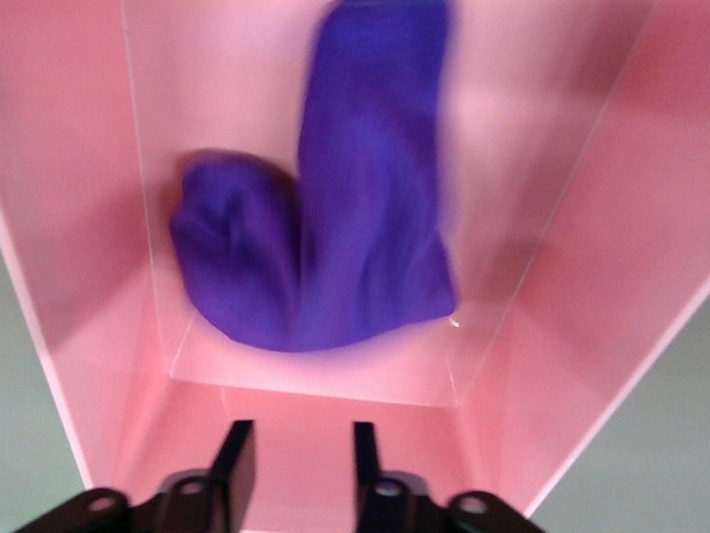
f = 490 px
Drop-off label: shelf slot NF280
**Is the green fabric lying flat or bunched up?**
The fabric is purple, not green, and it's bunched and folded over on one side.

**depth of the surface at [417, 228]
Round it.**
approx. 25 centimetres

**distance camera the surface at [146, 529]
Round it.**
approx. 11 centimetres

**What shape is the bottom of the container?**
It looks roughly rectangular.

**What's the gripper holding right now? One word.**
Nothing

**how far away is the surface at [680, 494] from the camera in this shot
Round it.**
approx. 46 centimetres

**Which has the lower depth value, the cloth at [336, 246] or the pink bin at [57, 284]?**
the pink bin

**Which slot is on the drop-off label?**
Slot NF280

